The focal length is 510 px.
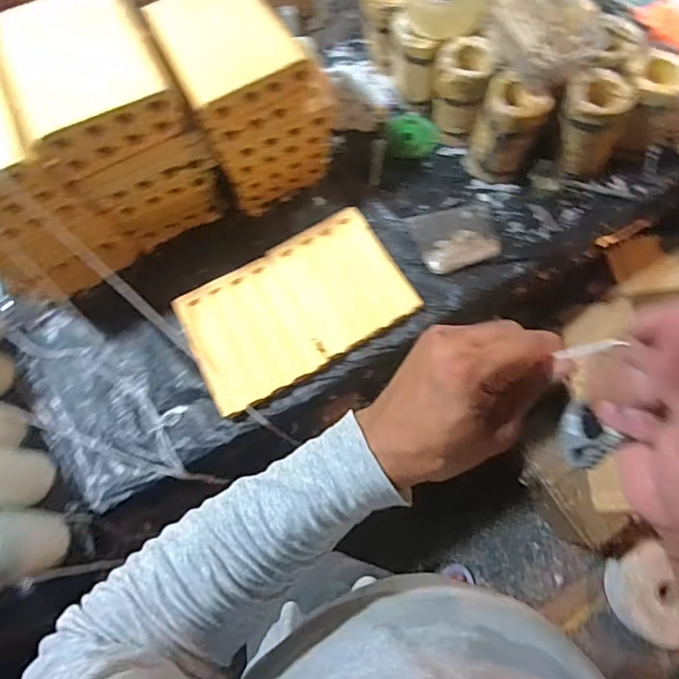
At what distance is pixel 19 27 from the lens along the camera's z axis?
60.0 cm

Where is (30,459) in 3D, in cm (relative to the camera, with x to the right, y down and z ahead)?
(-42.4, 16.2, 76.4)

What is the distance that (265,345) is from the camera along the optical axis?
76.2cm

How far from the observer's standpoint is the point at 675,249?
34.55 inches

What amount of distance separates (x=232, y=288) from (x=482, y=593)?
559 millimetres

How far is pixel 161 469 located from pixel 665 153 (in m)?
0.900

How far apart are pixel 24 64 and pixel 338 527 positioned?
61.9cm

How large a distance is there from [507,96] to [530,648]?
27.28 inches

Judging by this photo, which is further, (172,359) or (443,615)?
(172,359)

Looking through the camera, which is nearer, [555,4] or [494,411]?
[494,411]

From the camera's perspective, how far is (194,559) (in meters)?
0.331

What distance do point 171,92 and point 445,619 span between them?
599 mm

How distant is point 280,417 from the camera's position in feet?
2.442

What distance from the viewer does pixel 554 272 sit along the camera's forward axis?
85.9 centimetres

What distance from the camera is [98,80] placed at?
1.896 ft

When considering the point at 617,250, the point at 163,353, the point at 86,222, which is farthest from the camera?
the point at 617,250

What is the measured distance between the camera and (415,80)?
2.591ft

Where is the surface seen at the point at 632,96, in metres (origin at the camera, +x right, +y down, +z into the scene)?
(0.410, -0.340, 0.648)

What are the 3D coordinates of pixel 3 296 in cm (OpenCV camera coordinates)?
(-48.4, -6.6, 78.3)

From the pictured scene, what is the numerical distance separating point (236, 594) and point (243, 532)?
0.036m

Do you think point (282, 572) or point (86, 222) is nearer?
point (282, 572)

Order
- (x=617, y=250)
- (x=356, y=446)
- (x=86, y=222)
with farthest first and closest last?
(x=617, y=250)
(x=86, y=222)
(x=356, y=446)

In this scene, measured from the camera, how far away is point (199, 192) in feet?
2.566
